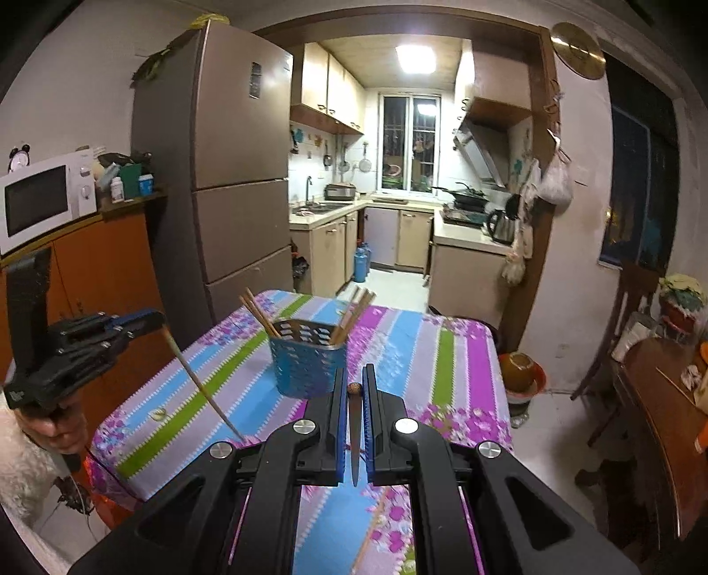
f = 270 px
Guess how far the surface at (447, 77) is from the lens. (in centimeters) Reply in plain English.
Depth: 203 centimetres.
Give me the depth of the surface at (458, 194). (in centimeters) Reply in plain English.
194 centimetres from the camera.
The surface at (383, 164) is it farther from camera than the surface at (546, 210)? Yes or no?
Yes
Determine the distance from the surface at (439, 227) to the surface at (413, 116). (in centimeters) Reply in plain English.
I get 215 centimetres.
